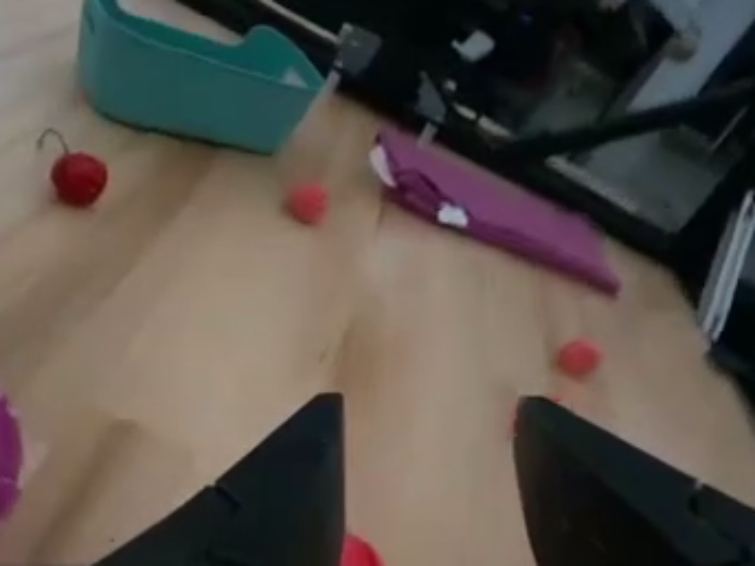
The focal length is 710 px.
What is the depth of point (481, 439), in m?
0.363
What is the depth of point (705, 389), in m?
0.560
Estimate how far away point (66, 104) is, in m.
0.419
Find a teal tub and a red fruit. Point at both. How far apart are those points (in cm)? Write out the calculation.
Teal tub: at (181, 84), depth ≈ 41.2 cm
Red fruit: at (308, 198), depth ≈ 44.7 cm
Difference across the image ≈ 9.4 cm
Depth difference = 44.7 - 41.2 = 3.5 cm
Distance = √(difference across the image² + depth difference²) = √(9.4² + 3.5²) = 10.0 cm
